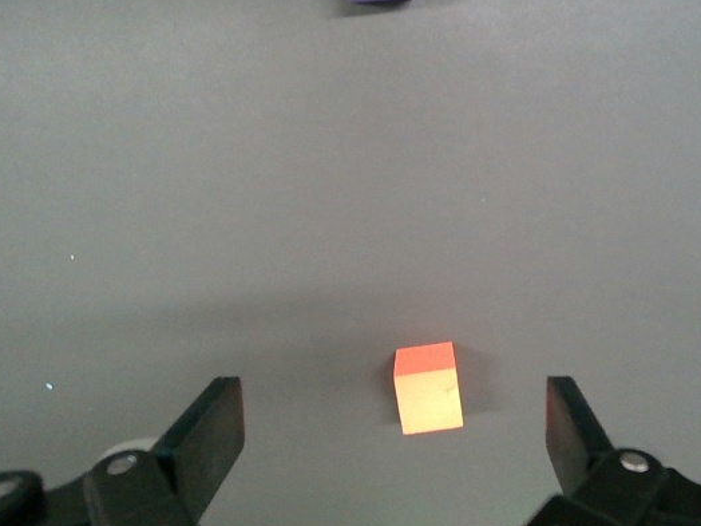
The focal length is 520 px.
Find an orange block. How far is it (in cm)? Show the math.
Position in the image: (424, 370)
Opposite edges: (421, 345), (432, 430)
Span in pixels = sqrt((432 - 421)^2 + (430 - 345)^2) = 86 px
Actual span: about 8.4 cm
Distance from the camera = focal length * actual span / span in pixels = 520 * 8.4 / 86 = 50.8 cm
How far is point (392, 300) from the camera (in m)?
0.545
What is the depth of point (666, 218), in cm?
53.1
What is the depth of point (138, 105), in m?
0.511
